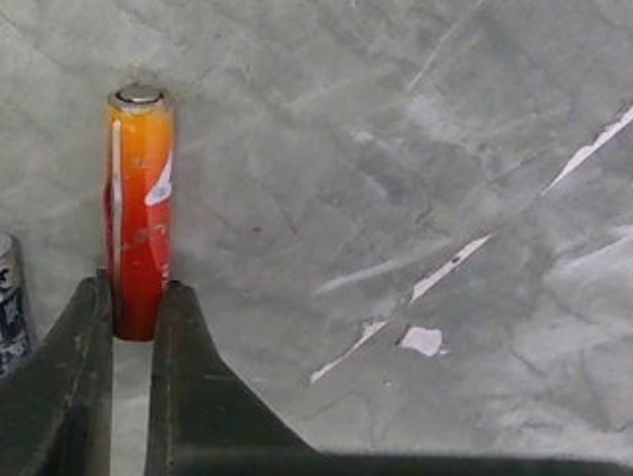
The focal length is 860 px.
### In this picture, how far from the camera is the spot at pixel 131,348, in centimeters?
Maybe 10.6 cm.

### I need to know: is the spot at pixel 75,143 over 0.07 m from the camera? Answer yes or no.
yes

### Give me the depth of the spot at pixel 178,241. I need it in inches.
About 5.7 in.

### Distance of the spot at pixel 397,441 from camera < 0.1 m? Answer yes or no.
no

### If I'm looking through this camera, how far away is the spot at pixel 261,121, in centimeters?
Estimated at 13.8 cm.

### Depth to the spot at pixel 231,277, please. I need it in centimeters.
The depth is 15.1 cm.

